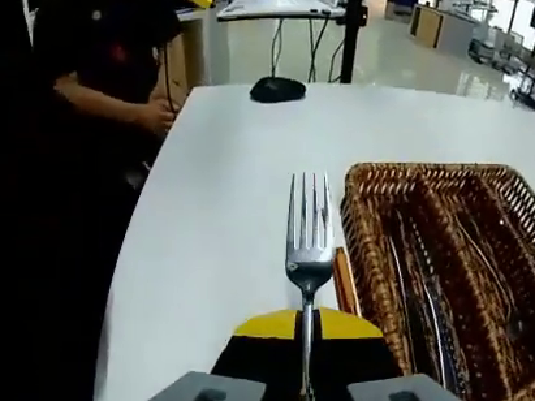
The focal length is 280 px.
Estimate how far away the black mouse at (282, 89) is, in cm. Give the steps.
Actual span ≈ 9.9 cm
Opposite edges: (251, 89), (305, 89)
Span in pixels = 305 - 251 = 54 px
Distance = focal length × actual span / span in pixels = 280 × 9.9 / 54 = 51.3 cm
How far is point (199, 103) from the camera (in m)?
0.47
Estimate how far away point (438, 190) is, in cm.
31.5
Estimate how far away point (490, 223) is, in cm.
26.4
